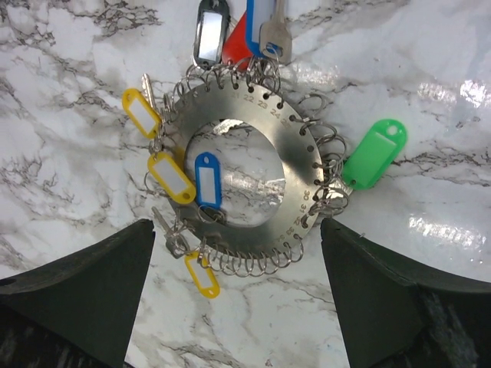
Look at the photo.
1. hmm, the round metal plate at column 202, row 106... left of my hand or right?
Left
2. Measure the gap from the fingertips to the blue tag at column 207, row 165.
101 millimeters
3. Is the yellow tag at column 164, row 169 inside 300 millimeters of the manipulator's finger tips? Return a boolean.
True
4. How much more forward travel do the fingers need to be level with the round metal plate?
104 millimeters
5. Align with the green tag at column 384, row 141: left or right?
Right
